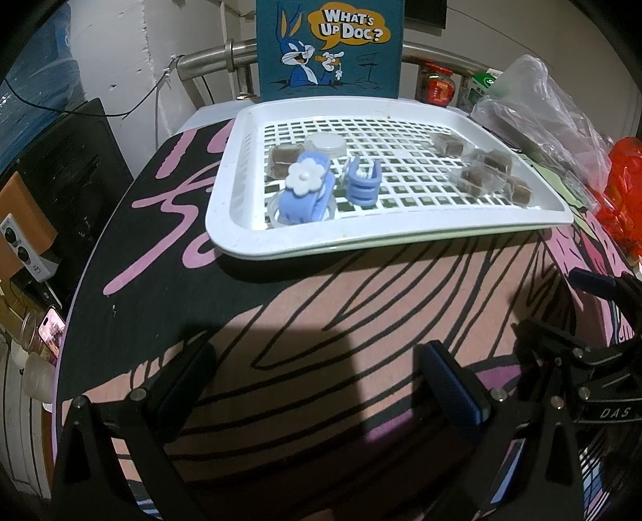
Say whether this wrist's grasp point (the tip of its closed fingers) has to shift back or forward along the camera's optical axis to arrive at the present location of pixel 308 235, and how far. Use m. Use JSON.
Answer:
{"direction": "back", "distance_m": 0.022}

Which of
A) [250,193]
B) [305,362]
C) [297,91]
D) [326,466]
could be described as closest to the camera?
[326,466]

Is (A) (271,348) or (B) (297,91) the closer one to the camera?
(A) (271,348)

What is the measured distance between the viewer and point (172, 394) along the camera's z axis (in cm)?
6.7

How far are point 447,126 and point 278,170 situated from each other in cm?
28.7

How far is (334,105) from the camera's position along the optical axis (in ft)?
0.859

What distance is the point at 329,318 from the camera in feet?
0.410

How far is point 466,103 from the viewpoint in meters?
0.416

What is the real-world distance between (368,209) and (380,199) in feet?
0.050

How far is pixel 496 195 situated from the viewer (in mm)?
177

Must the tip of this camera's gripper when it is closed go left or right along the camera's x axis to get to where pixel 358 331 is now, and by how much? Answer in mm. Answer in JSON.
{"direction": "right", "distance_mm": 20}

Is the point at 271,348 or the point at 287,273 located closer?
the point at 271,348

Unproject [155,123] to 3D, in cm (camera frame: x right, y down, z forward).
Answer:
(-28.9, -26.1, 30.8)

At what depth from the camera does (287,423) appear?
93 mm

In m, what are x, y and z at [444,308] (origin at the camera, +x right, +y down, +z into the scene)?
(0.072, 0.022, 0.126)

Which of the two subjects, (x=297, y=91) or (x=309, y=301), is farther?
(x=297, y=91)

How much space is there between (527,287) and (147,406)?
0.737 ft

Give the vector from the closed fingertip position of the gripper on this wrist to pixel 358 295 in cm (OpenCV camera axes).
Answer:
(2.2, -2.1, 0.2)

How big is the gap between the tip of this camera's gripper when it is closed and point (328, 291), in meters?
0.024

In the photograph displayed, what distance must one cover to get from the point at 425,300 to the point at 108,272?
22.3 centimetres

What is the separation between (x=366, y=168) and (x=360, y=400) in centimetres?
17.2

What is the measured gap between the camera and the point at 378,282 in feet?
0.451

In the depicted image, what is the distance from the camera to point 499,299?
0.128 meters

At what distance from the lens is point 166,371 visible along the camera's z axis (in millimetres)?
76

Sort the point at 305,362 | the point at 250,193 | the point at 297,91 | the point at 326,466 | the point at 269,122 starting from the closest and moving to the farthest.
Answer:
the point at 326,466
the point at 305,362
the point at 250,193
the point at 269,122
the point at 297,91

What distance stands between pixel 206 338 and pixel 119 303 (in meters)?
0.077

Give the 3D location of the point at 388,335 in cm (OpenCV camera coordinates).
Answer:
(3.5, 3.3, 11.8)
